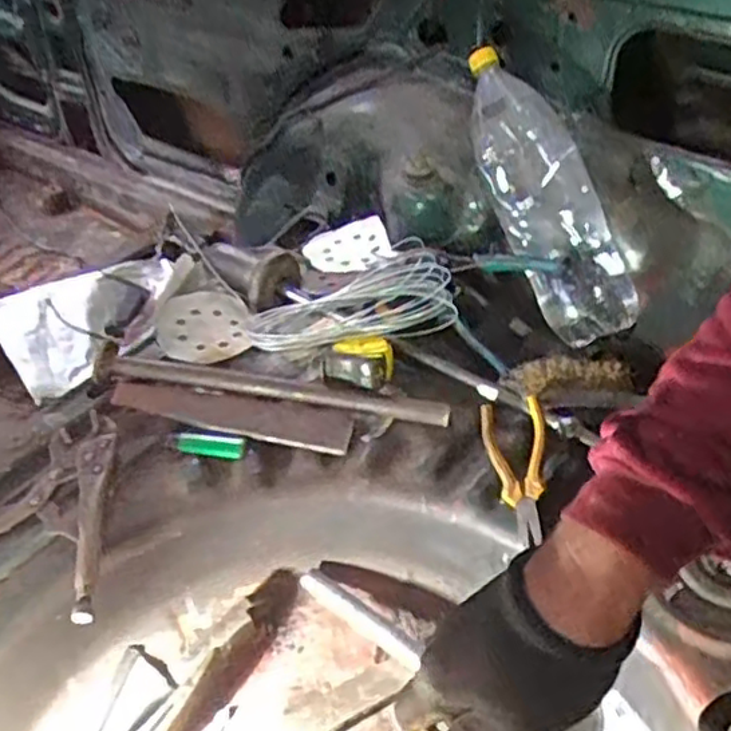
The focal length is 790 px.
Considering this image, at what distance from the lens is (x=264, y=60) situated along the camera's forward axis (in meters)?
1.464

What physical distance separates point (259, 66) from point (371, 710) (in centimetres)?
117.3

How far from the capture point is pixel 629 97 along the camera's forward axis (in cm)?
87.4

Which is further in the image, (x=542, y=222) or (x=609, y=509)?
(x=542, y=222)

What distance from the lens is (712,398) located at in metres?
0.365

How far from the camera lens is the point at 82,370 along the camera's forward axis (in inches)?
51.06

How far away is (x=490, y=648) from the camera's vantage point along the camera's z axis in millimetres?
391

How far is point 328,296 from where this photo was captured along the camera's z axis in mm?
876

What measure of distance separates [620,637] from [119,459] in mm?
555

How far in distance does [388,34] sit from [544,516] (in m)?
0.640

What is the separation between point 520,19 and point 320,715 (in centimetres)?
75.9

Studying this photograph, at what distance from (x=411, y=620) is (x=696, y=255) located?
0.508 metres

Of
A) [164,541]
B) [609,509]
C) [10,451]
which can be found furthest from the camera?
[10,451]

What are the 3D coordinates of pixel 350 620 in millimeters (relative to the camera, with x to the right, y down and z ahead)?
(-15, 256, 790)

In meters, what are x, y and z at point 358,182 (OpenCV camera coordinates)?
(-0.010, -0.240, 1.028)

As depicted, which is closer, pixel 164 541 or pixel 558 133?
pixel 164 541

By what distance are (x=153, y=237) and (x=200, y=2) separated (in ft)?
1.508

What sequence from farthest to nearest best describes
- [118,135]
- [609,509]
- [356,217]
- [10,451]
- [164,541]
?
[118,135]
[356,217]
[10,451]
[164,541]
[609,509]

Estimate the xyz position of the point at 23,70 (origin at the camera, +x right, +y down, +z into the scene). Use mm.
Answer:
(-982, -848, 2246)

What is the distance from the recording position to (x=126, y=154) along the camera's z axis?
180.8 centimetres

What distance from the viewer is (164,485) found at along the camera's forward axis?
771 mm

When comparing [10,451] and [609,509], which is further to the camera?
[10,451]

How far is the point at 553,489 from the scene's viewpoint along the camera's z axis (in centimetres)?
73.7
